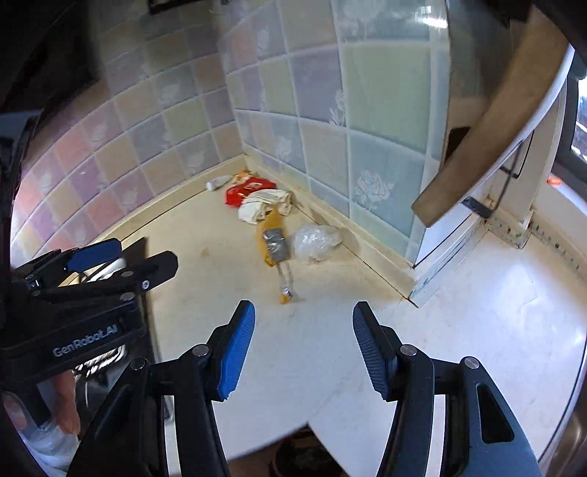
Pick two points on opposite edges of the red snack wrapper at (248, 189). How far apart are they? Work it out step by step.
True size ≈ 9.9 cm
Opposite edges: (225, 201), (268, 180)
Apparent size = √((268 − 225)² + (201 − 180)²) = 48 px
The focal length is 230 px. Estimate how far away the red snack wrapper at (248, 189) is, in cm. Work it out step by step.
Depth = focal length × true size ÷ apparent size = 230 × 9.9 ÷ 48 = 47.4 cm
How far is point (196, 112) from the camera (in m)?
0.415
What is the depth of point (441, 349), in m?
0.211
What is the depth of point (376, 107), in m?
0.185
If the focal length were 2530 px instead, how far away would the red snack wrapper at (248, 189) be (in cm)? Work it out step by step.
Depth = focal length × true size ÷ apparent size = 2530 × 9.9 ÷ 48 = 521.8 cm
